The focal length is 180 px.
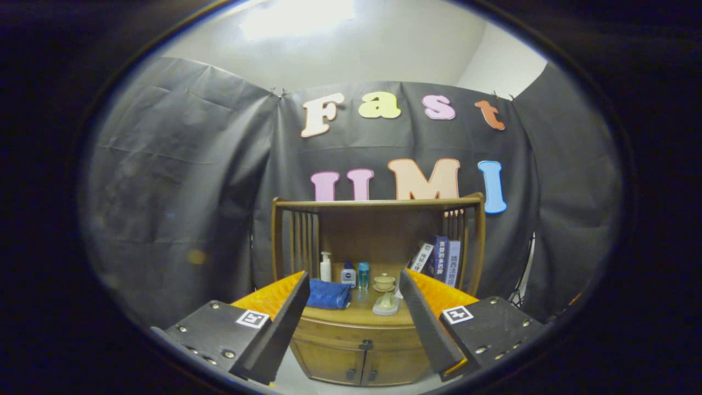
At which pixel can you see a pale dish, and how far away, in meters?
[387,304], 0.438 meters

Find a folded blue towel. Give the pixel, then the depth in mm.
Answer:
(327,294), 486 mm

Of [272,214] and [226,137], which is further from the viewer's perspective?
[226,137]

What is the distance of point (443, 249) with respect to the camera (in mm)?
481

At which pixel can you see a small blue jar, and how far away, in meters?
[349, 274], 0.662 meters

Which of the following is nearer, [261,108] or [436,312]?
[436,312]

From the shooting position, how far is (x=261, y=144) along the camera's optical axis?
847mm

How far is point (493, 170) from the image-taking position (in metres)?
0.717

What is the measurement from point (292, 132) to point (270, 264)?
84.1 centimetres

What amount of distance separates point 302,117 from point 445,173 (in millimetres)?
894

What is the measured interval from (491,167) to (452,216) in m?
0.485

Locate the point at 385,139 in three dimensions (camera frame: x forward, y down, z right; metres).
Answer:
(0.830, -0.372, 0.151)

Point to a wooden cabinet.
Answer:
[351, 351]

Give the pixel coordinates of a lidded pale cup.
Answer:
[384, 282]

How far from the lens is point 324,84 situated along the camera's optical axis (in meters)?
1.023

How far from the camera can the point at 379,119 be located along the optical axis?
2.821ft

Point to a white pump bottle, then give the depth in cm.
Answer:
[326,267], 66.9 cm

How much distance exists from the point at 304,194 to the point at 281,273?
1.654 ft

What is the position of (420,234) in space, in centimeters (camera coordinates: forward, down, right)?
(70.1, 14.1, 27.4)

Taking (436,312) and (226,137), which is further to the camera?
(226,137)

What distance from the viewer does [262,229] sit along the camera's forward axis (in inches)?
30.90

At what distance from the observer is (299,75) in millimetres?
1011

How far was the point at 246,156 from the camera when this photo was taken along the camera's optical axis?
2.475 ft
